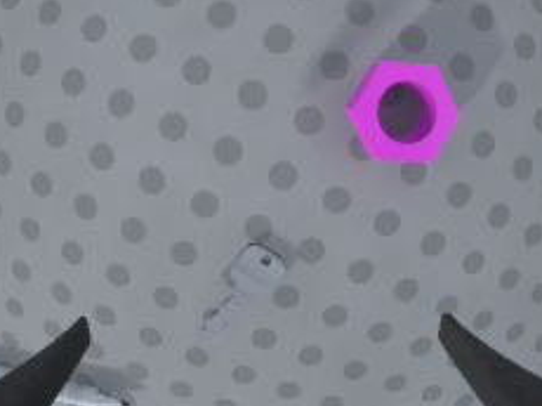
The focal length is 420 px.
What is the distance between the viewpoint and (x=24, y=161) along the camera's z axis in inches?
6.01

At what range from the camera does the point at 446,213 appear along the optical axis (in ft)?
0.512

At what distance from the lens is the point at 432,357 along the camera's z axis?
17.4cm

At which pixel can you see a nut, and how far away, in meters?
(427, 121), 0.137 meters

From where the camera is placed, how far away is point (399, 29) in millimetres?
138

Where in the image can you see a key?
[246,284]

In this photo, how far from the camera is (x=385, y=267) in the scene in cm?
16.2

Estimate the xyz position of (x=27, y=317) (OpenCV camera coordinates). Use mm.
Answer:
(-115, 55, 172)

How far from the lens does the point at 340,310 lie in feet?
0.548

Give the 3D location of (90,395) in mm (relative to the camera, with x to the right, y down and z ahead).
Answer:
(-84, 91, 173)

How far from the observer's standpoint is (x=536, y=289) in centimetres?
16.5

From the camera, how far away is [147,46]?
0.462 ft
